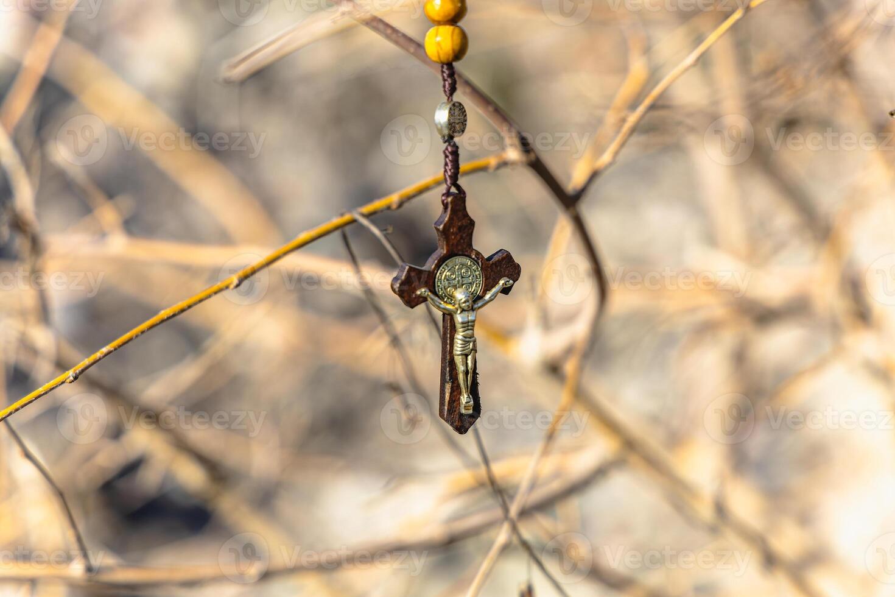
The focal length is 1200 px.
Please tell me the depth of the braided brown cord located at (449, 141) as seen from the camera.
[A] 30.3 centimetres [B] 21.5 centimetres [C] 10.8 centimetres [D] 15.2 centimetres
B

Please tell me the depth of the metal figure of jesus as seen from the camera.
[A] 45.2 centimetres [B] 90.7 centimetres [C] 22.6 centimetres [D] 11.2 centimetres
C

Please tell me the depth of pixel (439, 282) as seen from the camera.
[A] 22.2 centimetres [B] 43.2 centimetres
A

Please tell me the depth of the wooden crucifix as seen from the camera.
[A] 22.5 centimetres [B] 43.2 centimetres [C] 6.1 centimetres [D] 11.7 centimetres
A

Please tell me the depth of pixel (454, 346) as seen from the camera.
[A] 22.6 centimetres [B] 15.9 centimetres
A

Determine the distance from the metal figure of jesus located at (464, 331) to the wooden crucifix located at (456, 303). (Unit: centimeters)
0.5 centimetres

